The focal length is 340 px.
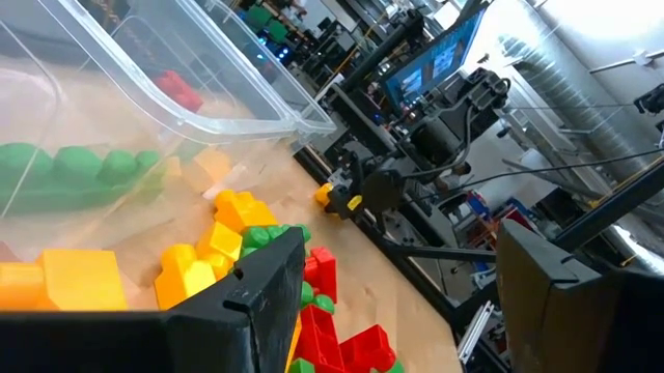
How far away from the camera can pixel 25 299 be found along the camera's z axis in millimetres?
175

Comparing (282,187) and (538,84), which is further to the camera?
(538,84)

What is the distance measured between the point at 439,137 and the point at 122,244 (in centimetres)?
42.5

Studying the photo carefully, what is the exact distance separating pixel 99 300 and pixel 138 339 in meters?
0.206

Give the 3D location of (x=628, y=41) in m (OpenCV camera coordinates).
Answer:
(3.208, -1.624, 3.649)

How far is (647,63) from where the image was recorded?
3.633 metres

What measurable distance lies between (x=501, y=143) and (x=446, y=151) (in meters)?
4.856

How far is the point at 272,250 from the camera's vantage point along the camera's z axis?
8.8 cm

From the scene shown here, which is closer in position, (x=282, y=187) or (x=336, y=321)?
(x=336, y=321)

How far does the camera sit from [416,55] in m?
1.263

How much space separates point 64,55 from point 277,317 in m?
0.150

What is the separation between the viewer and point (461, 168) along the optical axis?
54.4 centimetres

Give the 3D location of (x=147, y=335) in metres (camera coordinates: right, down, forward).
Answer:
(-0.019, 0.015, 0.034)

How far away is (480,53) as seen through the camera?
4653 mm

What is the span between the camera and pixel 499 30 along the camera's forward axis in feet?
14.784

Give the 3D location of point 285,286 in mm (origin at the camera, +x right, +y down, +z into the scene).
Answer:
(-12, 24, 83)

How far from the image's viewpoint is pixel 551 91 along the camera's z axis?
4.442 m

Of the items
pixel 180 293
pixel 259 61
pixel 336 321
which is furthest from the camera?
pixel 259 61

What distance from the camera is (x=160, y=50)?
0.331 meters

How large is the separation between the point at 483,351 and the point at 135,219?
828 mm

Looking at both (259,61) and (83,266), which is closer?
(83,266)

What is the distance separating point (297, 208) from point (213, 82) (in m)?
0.298

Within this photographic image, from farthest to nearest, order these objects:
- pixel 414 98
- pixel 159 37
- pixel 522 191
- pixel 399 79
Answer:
pixel 522 191, pixel 414 98, pixel 399 79, pixel 159 37
